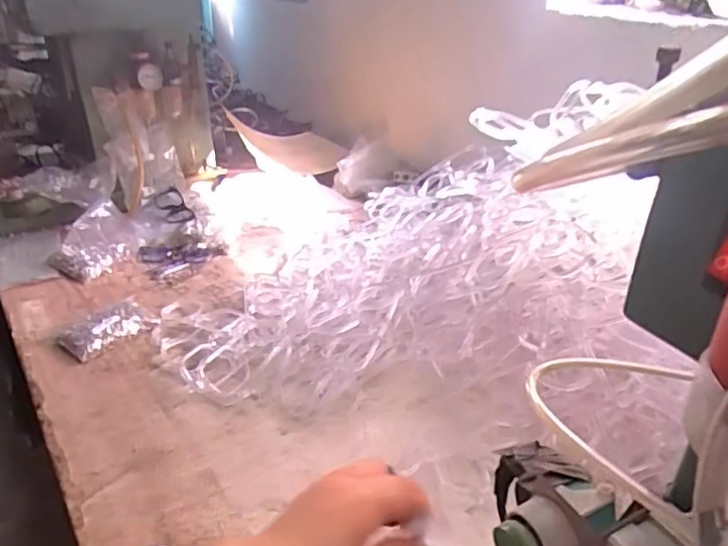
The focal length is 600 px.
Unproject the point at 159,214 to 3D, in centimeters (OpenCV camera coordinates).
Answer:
(-38.3, -10.9, 110.8)

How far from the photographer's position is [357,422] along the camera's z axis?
663mm

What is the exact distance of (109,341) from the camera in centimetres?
77.4

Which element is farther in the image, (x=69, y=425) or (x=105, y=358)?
(x=105, y=358)

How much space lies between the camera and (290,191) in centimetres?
119.8

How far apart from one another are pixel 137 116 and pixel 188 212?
0.620 ft

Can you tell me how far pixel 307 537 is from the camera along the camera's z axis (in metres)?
0.40

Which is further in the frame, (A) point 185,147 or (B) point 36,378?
(A) point 185,147

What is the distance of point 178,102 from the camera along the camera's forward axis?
41.80 inches

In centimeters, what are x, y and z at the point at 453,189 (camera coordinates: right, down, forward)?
(13.5, -12.6, 90.2)

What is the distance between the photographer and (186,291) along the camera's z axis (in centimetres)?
92.1

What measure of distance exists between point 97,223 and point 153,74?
0.27 metres

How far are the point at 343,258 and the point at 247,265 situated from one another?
0.632 ft

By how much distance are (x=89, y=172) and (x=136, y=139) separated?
10.3 centimetres

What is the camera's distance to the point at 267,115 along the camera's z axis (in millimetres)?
1636

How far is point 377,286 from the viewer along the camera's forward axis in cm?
79.6

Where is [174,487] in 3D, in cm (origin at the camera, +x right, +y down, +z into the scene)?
(-18.7, 21.2, 57.8)

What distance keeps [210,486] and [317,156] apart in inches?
36.21

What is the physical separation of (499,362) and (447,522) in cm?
22.1

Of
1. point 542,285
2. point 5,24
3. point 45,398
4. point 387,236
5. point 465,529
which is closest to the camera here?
point 465,529

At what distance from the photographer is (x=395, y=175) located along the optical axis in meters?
1.25

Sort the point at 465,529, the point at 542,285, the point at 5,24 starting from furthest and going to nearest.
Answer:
1. the point at 5,24
2. the point at 542,285
3. the point at 465,529
